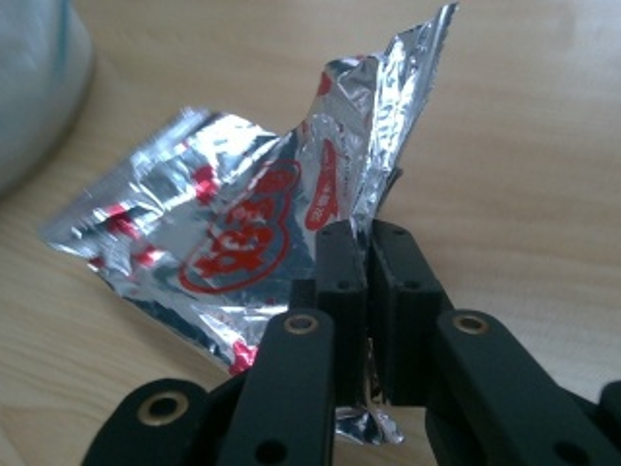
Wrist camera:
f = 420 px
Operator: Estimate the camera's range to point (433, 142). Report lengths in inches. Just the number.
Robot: 7.0
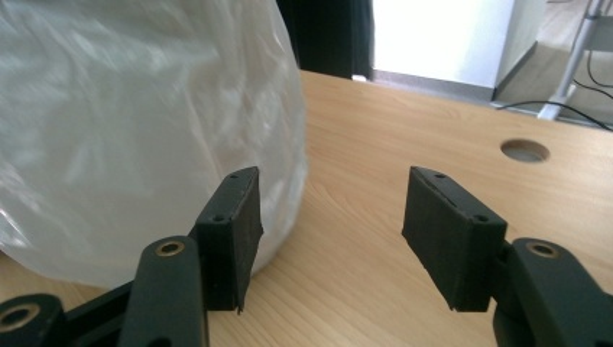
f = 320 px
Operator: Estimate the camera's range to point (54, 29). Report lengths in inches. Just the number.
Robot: 4.9
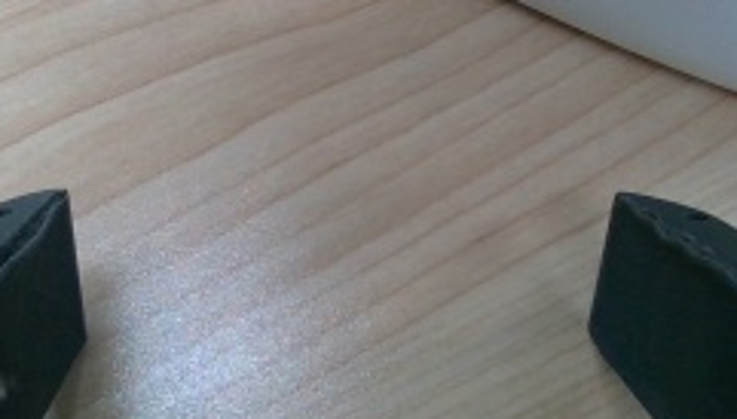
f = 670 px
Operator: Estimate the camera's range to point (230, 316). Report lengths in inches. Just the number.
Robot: 4.2
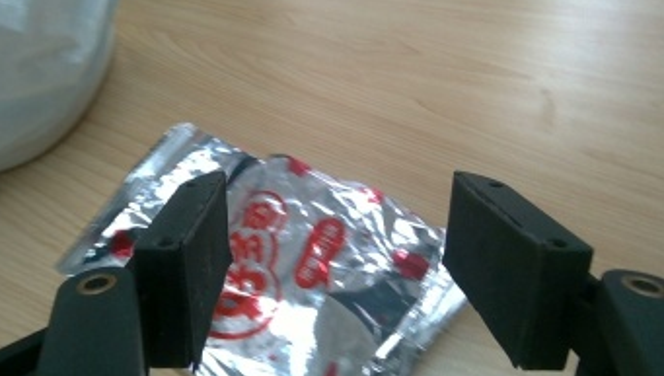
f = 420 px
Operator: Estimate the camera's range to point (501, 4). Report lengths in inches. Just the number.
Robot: 13.0
